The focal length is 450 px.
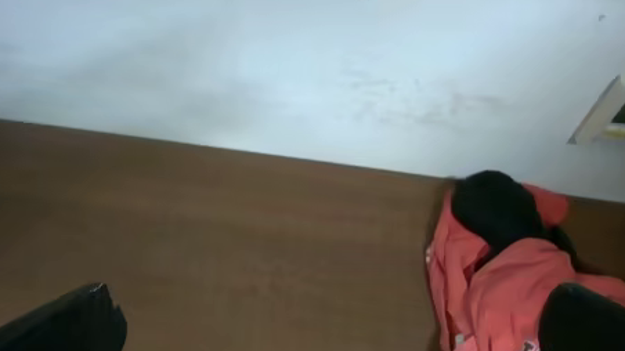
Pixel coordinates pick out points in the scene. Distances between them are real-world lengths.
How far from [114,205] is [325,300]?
1.246ft

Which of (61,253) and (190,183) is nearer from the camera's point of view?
(61,253)

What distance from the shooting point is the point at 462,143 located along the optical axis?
0.72m

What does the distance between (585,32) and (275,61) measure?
40.3 centimetres

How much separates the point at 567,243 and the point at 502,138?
0.672 ft

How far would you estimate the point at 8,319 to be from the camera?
2.044 ft

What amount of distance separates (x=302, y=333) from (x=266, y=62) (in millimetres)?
389

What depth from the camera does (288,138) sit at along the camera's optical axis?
779 mm

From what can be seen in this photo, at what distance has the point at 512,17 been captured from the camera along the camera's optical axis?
21.44 inches

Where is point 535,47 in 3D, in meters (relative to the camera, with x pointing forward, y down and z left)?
(0.571, -0.165, -0.288)

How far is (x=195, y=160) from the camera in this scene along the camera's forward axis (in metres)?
0.80

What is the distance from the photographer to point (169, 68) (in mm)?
692

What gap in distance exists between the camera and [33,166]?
0.79m

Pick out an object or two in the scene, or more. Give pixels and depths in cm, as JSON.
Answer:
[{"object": "pale wall", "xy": [307, 58], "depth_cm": 64.1}, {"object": "red shirt", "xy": [501, 319], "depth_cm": 56.4}]

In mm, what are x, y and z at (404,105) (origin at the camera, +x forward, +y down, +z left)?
(681, -105, -140)

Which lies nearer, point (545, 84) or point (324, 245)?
point (545, 84)

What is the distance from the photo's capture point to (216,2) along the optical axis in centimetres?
59.3

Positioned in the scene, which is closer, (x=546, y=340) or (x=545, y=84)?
(x=546, y=340)
